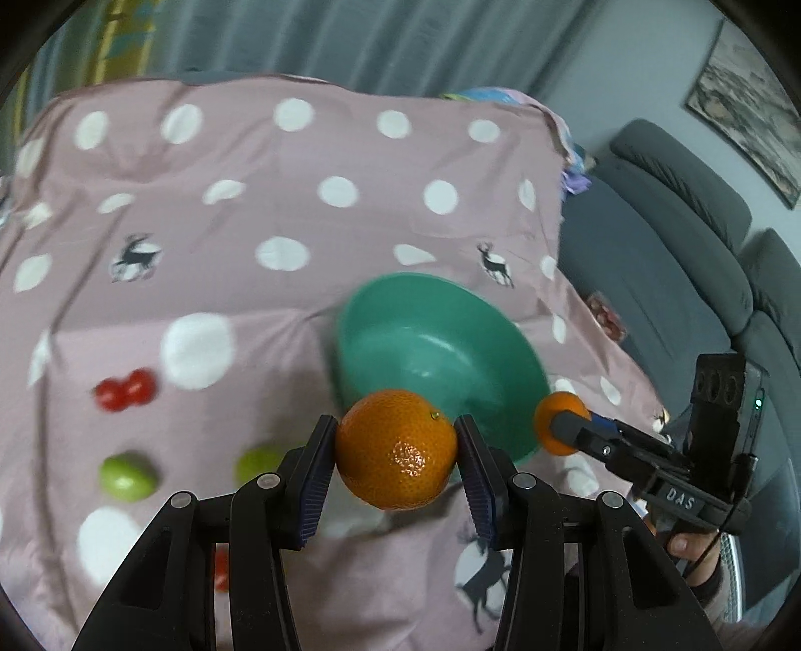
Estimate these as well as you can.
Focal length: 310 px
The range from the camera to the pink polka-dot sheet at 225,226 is 0.353 meters.
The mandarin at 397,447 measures 0.042 meters across.
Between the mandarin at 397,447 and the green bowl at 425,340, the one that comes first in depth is the mandarin.
